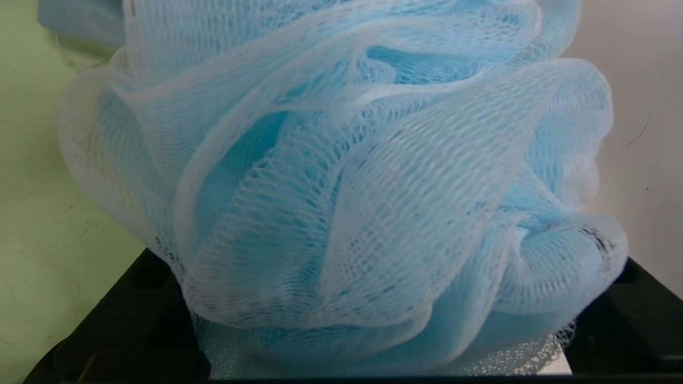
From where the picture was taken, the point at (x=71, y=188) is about 140 mm away.
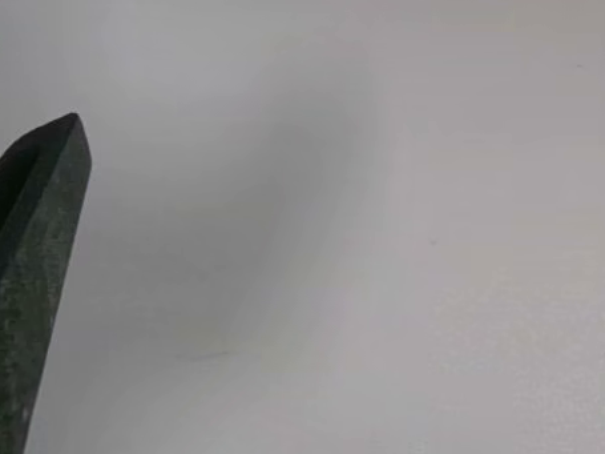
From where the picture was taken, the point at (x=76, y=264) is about 264 mm away.
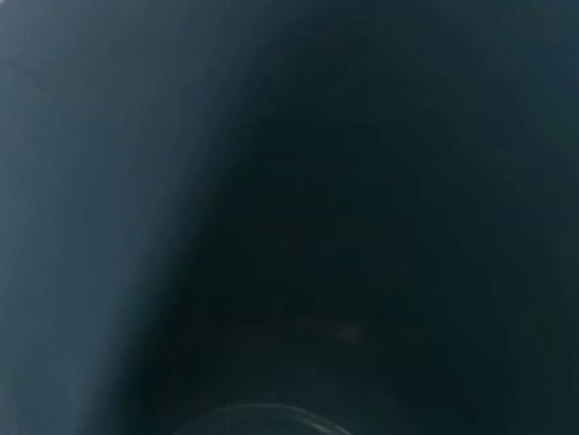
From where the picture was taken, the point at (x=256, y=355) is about 148 mm away.
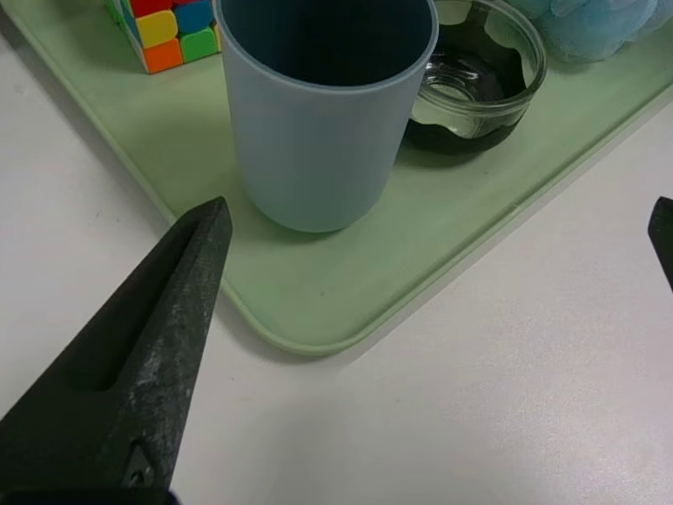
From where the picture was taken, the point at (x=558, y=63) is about 324 mm away.
